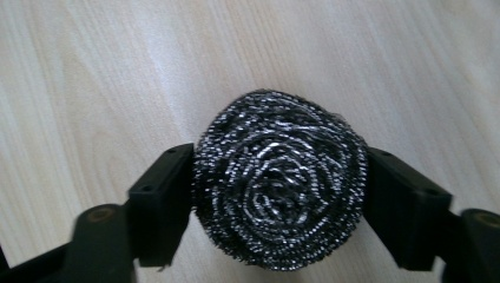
8 cm of clearance, enough for the scourer? Write 1 for yes and 0 for no.
1
